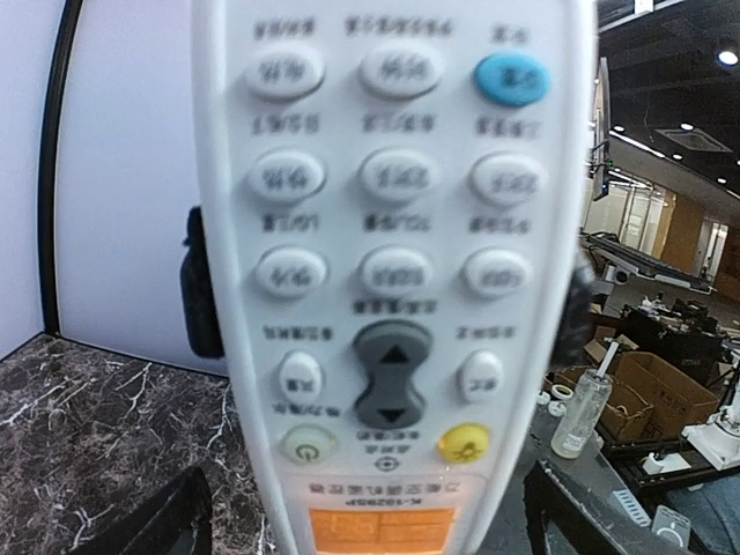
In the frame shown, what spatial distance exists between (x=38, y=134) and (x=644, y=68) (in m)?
4.412

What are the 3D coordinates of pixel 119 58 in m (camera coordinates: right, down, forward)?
(-0.488, -0.447, 0.615)

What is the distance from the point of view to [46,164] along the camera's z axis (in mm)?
645

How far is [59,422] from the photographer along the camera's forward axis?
0.472 metres

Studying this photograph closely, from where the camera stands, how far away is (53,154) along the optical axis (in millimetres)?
653

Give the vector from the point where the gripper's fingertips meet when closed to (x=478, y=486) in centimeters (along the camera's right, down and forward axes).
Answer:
(1.9, -1.6, -2.8)

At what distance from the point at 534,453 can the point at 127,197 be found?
93.4 centimetres

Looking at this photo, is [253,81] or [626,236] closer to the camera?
[253,81]

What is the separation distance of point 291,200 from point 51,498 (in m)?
0.566

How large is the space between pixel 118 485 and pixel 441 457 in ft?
1.773

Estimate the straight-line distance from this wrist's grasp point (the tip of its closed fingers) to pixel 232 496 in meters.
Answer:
0.462

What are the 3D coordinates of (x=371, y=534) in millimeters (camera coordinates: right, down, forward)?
(2, 53, 71)

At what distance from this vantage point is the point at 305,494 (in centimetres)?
6.6

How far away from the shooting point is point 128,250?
0.728 m

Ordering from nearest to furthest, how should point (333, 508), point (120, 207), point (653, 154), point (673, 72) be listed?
point (333, 508) → point (120, 207) → point (673, 72) → point (653, 154)

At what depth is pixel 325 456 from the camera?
6.1 centimetres

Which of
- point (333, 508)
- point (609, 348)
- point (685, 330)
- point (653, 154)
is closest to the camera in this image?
point (333, 508)

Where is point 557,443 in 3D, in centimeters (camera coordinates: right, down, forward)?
(37.0, 30.8, 63.8)

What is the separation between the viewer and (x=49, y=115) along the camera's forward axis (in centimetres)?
61.2

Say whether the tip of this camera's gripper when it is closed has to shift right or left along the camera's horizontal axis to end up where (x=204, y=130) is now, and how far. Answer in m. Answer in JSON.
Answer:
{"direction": "left", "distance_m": 0.022}

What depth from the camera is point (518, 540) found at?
0.435 m

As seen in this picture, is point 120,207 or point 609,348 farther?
point 120,207

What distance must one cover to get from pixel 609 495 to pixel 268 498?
0.726m

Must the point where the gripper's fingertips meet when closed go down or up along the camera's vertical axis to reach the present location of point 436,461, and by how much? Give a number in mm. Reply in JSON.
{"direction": "up", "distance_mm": 23}

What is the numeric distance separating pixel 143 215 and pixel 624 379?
2.352 m

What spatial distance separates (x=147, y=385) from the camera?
63.7 centimetres

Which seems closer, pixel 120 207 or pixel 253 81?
pixel 253 81
